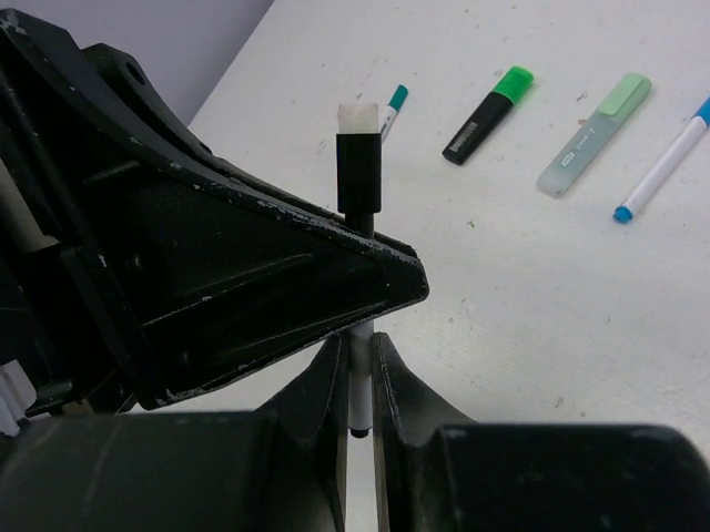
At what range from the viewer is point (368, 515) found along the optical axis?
31.1 cm

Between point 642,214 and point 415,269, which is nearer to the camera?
point 415,269

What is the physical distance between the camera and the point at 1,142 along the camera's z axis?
93 mm

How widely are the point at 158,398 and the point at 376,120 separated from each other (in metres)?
0.095

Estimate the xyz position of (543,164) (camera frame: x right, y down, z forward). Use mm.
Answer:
(150, -91, 363)

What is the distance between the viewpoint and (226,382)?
124 mm

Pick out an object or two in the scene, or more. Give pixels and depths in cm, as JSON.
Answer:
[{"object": "white barrel", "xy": [359, 386], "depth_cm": 14.4}]

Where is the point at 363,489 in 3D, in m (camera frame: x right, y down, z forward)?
(0.000, 0.160, 0.320)

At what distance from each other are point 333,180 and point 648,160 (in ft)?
0.951

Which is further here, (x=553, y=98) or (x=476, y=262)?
(x=553, y=98)

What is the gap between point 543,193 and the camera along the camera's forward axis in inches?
13.86

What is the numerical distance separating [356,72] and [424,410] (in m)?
0.531

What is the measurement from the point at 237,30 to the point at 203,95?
0.129 meters

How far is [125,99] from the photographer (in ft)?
0.408

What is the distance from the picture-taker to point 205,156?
13.4 centimetres

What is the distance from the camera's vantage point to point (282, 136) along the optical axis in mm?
553

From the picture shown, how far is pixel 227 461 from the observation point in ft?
0.104

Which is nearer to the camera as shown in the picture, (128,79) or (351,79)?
(128,79)
